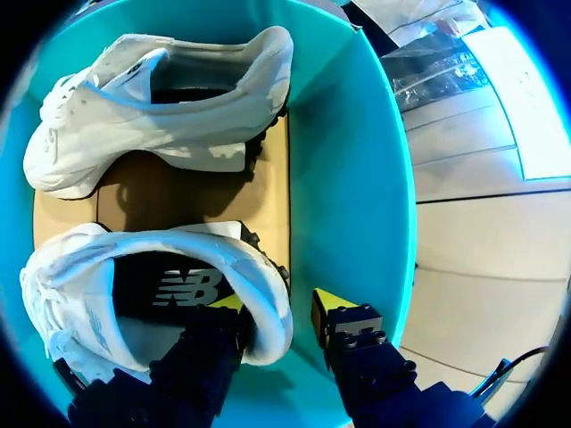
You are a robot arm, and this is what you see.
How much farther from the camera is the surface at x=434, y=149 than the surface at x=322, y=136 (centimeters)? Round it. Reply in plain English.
Subtracting the depth of the surface at x=322, y=136 from that of the surface at x=434, y=149 gives 91 centimeters.
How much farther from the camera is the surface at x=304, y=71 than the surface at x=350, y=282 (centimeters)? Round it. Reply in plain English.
Subtracting the depth of the surface at x=350, y=282 from that of the surface at x=304, y=71 gives 3 centimeters.
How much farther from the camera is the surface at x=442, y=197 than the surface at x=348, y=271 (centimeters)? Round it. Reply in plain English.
Subtracting the depth of the surface at x=348, y=271 from that of the surface at x=442, y=197 gives 85 centimeters.
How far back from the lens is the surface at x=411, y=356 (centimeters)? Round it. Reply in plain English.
The surface at x=411, y=356 has a depth from the camera of 110 centimeters.
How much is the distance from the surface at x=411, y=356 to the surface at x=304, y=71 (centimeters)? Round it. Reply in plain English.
The surface at x=411, y=356 and the surface at x=304, y=71 sit about 209 centimeters from each other.
